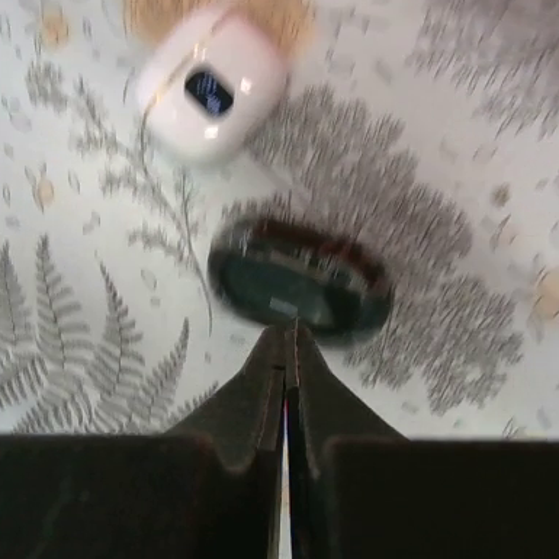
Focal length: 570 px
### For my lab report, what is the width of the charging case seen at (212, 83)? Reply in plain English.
From the image, the width of the charging case seen at (212, 83) is estimated at 0.044 m.

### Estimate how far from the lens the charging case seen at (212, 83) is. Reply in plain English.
The camera is separated from the charging case seen at (212, 83) by 0.195 m.

